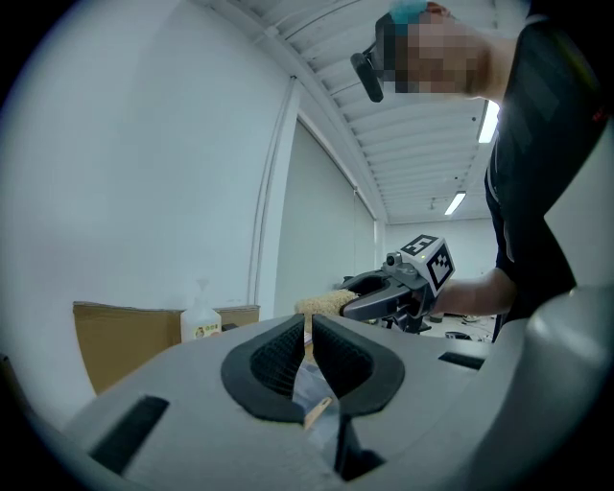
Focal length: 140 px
For the spot at x=391, y=158 and the scrubber at pixel x=322, y=304, which is farther from the camera?
=> The spot at x=391, y=158.
Give me the direct distance from the scrubber at pixel x=322, y=304 to the spot at x=366, y=173.
=> ~2794 millimetres.
Tell me how far it is between the spot at x=413, y=164 and the spot at x=244, y=226.
=> ~2929 millimetres.
Tell me the distance between the spot at x=276, y=249 and the spot at x=208, y=188.
=> ~379 millimetres.
What's the camera's distance to the spot at x=191, y=311?
=> ~293 millimetres.
What's the distance to the spot at x=366, y=173 from the camera position?
=> ~2372 millimetres.
How far back from the lens is the spot at x=276, y=249?
=> ~658 millimetres.
Looking at this photo, is the spot at x=208, y=188 or the spot at x=413, y=164 farther from where the picture was taken?
=> The spot at x=413, y=164.
